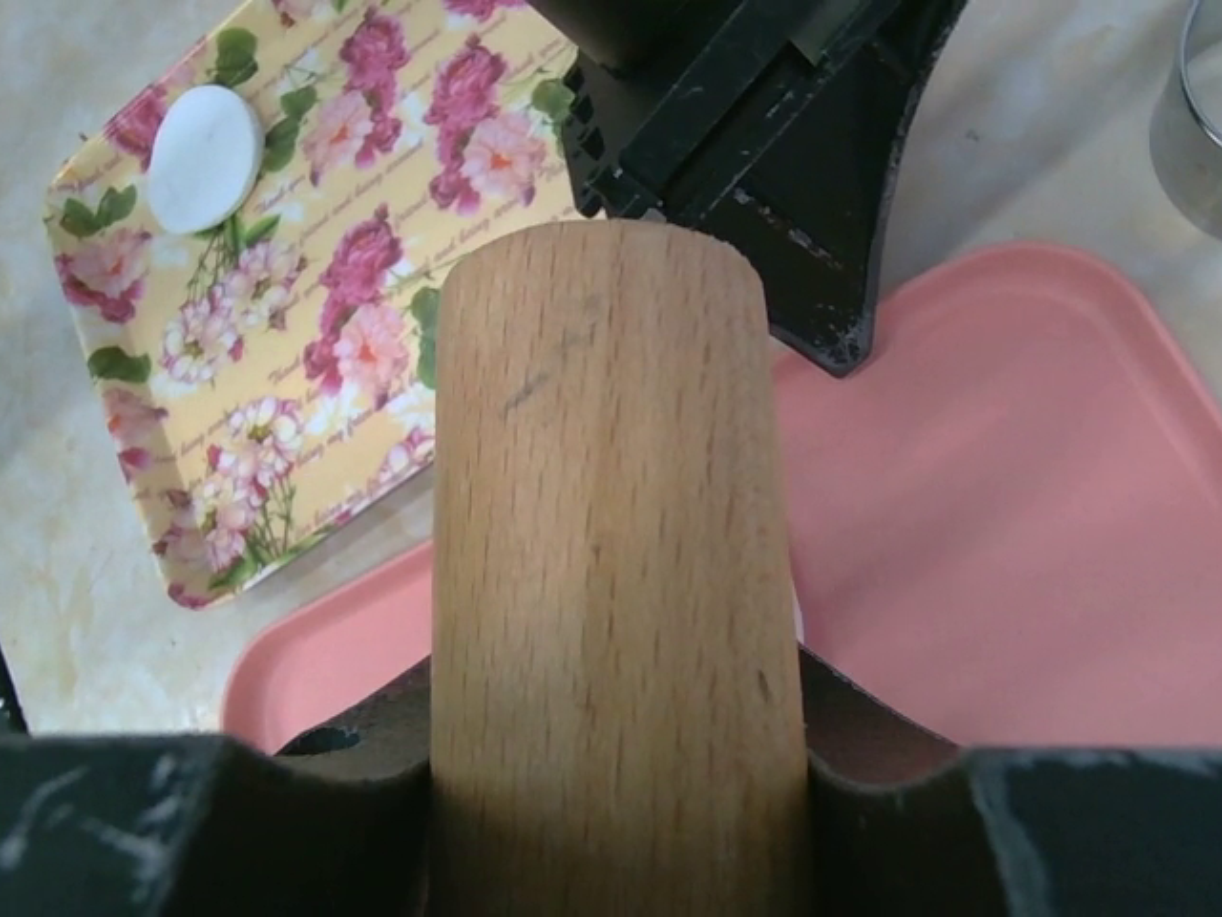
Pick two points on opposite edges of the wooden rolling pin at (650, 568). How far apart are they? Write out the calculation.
True span ~ 3.3 cm
Edge pixels: (436, 568), (787, 568)
Span in the image = 787 - 436 = 351 px
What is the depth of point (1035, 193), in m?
0.230
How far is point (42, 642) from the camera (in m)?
0.326
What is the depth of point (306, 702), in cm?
27.6
